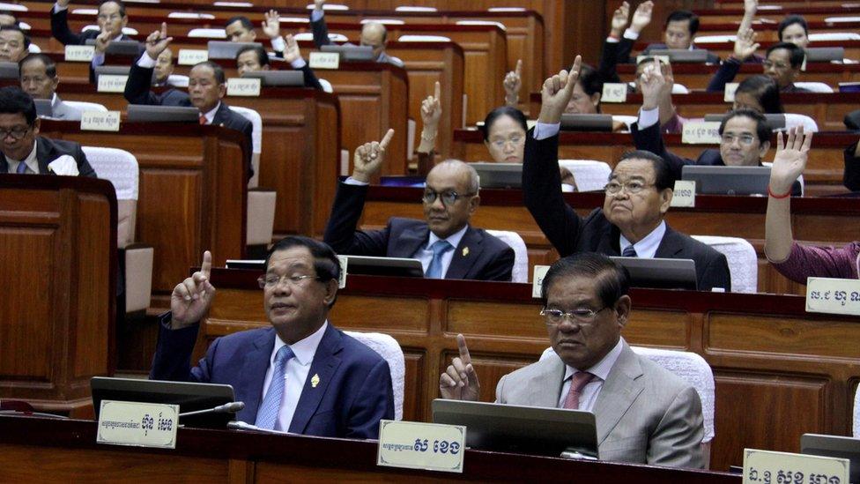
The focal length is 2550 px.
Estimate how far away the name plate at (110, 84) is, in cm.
1158.6
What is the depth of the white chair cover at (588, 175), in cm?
932.0
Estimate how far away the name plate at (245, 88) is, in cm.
1113.3
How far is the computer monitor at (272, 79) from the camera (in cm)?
1141.4
